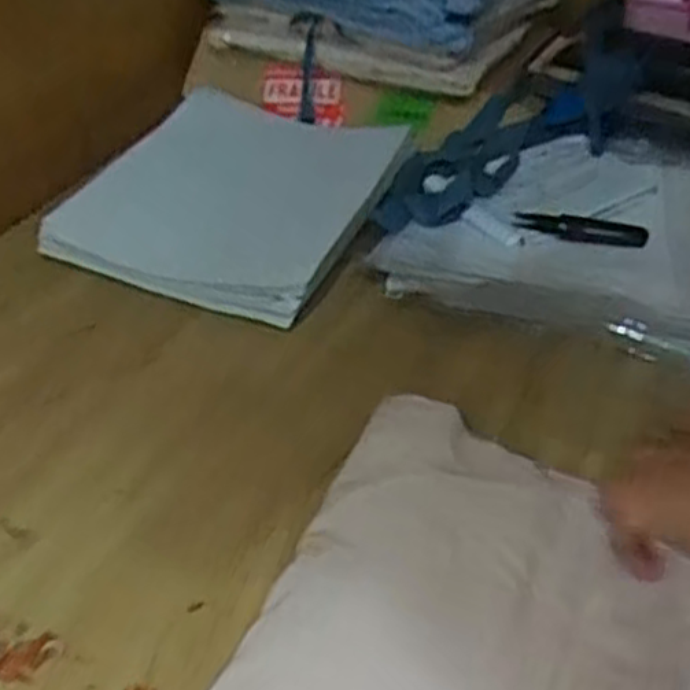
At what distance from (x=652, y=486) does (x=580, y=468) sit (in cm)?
12.1

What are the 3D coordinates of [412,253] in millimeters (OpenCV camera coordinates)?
(48, -66, 672)

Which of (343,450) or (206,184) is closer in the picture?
(343,450)

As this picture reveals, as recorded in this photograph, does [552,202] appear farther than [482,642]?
Yes

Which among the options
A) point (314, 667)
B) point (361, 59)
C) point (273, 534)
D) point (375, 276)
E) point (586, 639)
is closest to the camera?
point (314, 667)

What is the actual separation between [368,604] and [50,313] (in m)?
0.34

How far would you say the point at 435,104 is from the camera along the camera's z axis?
0.81 metres

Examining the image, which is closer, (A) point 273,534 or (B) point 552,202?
(A) point 273,534

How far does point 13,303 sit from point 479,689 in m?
0.42

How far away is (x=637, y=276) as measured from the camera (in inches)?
25.95

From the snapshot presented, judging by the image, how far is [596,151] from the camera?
0.79m

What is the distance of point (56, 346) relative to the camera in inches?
25.09

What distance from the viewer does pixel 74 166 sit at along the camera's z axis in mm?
855

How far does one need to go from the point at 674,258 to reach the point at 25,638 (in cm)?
49.9

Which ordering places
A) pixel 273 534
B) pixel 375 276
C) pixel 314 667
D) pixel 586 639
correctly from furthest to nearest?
1. pixel 375 276
2. pixel 273 534
3. pixel 586 639
4. pixel 314 667

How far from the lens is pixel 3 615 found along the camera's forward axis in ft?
1.54

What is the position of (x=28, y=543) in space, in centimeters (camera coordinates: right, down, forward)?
(-16.8, 10.6, 50.5)

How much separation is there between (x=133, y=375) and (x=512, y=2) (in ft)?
1.70

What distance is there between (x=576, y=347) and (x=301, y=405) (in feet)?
0.61

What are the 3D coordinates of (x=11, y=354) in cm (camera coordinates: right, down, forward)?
(-22.1, 0.6, 63.1)

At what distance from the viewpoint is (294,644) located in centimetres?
41.3

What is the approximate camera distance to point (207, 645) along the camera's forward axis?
462mm

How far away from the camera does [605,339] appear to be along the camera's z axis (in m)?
0.62
